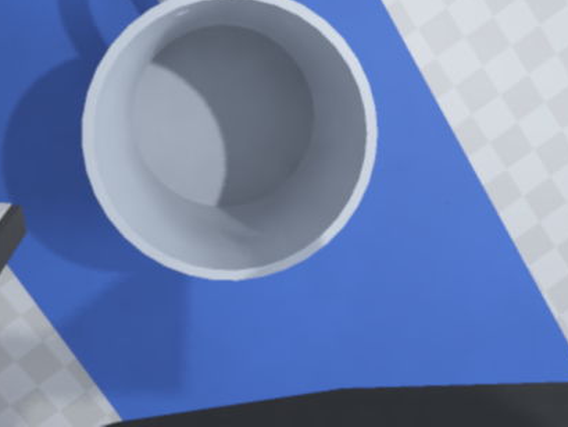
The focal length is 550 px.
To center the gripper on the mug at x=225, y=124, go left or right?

left

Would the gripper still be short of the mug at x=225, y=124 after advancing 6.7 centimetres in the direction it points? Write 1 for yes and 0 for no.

1

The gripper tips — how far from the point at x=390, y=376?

~209 millimetres

